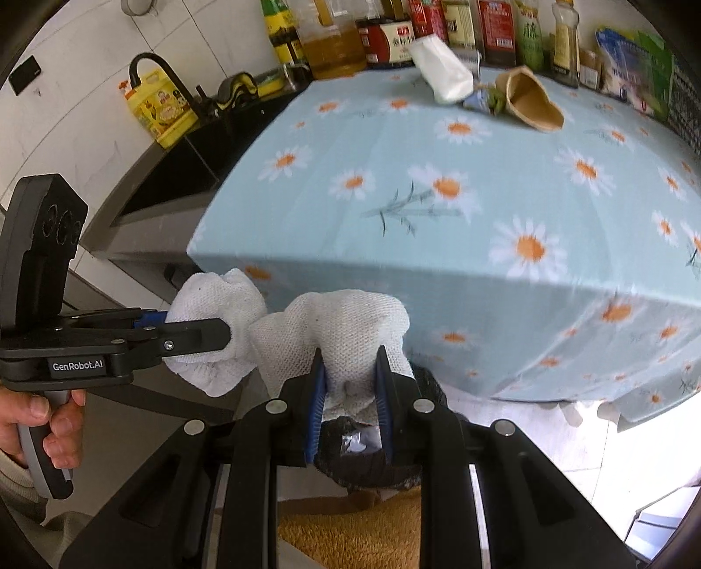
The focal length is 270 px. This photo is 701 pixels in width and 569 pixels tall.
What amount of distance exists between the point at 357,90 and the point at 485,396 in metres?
0.631

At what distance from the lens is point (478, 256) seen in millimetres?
150

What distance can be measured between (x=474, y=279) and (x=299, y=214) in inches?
5.62

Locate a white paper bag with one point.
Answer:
(443,72)

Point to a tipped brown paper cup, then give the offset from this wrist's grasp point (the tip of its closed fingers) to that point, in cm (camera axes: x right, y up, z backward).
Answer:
(532, 102), offset (19.9, 24.0, -5.5)

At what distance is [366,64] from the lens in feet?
1.243

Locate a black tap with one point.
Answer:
(181, 87)

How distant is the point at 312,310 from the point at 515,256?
12.5 centimetres

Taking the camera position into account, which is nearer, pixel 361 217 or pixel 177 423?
pixel 361 217

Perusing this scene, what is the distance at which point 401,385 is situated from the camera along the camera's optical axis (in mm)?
91

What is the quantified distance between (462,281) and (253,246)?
0.161 metres

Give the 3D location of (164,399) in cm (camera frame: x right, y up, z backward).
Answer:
(-61.2, -36.6, -69.4)

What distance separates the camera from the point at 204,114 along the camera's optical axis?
0.526 m

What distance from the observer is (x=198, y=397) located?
842mm

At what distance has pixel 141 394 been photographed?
610mm

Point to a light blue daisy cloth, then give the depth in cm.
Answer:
(438, 197), 18.0 cm

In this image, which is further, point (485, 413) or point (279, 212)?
point (485, 413)

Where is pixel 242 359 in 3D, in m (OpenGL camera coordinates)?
(-0.071, -0.047, -0.168)

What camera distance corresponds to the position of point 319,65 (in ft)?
1.235

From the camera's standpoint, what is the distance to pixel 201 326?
0.134 m

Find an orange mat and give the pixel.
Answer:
(350, 534)

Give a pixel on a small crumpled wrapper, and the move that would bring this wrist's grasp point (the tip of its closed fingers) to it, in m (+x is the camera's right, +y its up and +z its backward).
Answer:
[482, 99], offset (0.144, 0.243, -0.079)

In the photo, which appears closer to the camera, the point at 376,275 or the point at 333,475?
the point at 376,275
